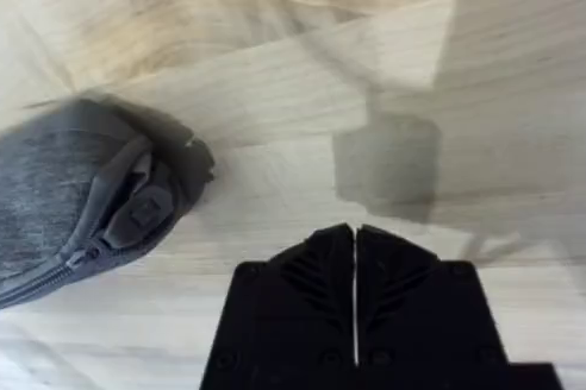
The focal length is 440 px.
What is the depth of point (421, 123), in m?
0.188
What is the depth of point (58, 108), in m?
0.239
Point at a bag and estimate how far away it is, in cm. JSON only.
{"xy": [75, 206], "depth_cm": 19.5}
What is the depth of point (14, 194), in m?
0.201
